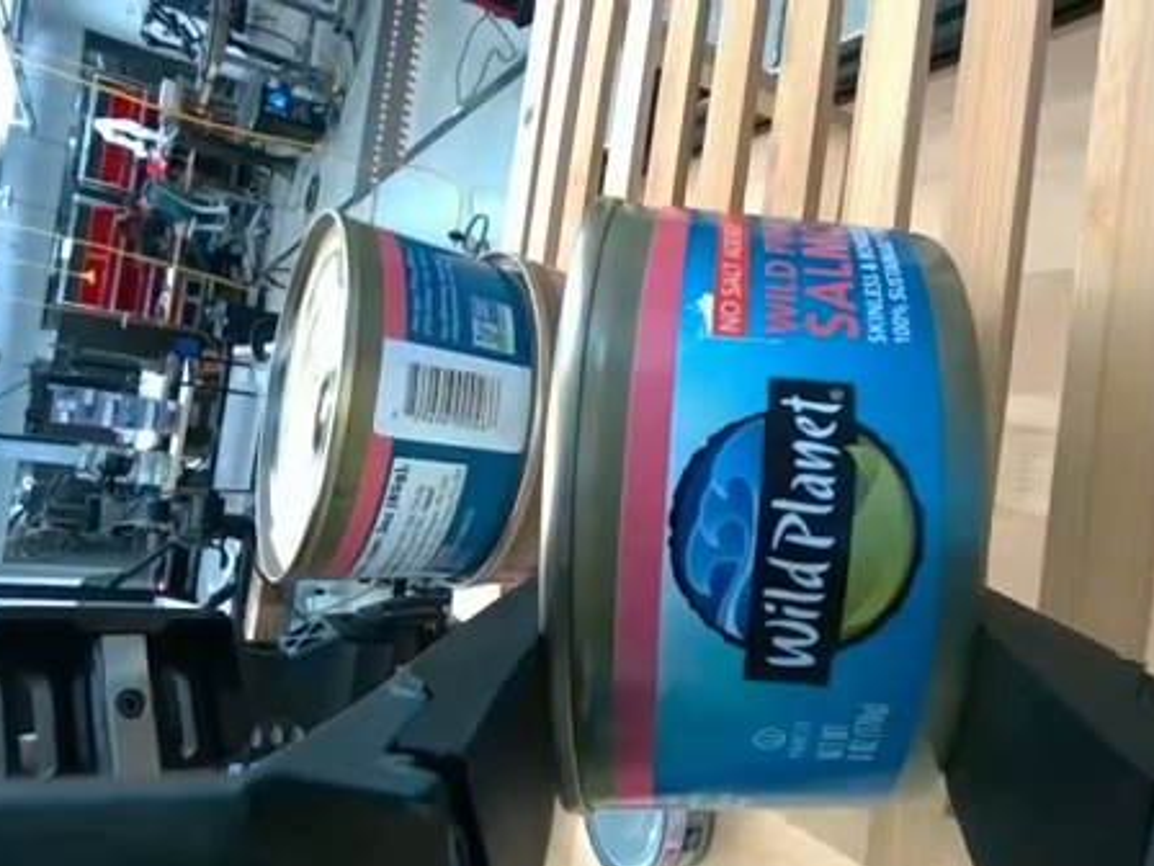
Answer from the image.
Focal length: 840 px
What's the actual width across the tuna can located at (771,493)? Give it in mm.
Looks like 43 millimetres.

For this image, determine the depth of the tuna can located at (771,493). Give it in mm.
The camera is 80 millimetres from the tuna can located at (771,493).

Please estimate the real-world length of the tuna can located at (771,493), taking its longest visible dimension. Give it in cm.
I make the tuna can located at (771,493) about 6.5 centimetres.

